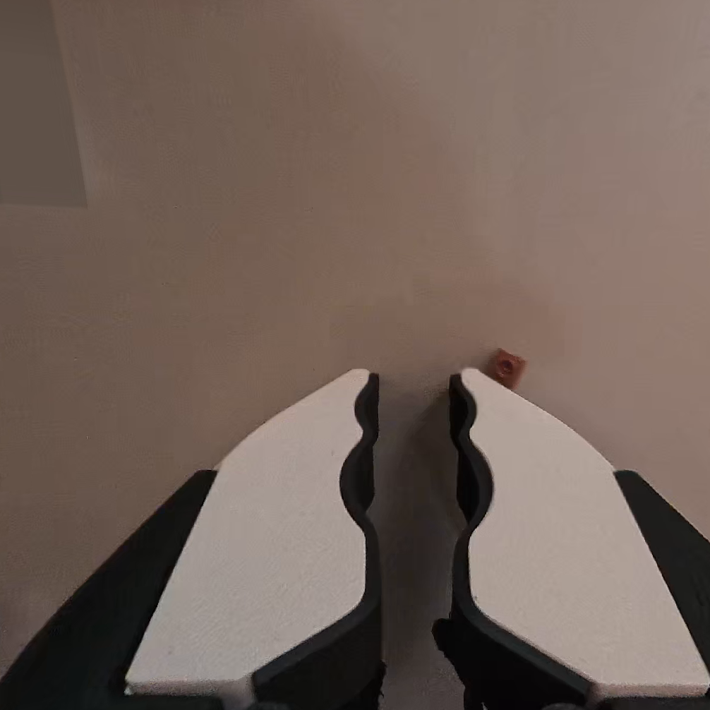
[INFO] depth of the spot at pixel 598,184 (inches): 5.6
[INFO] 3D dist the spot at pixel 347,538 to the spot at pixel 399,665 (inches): 3.5
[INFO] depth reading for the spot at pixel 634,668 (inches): 2.3
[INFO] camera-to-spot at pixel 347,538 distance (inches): 3.1
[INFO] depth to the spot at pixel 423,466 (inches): 5.8
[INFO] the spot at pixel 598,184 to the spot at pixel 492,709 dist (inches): 4.9
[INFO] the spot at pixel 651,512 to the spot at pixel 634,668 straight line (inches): 1.1
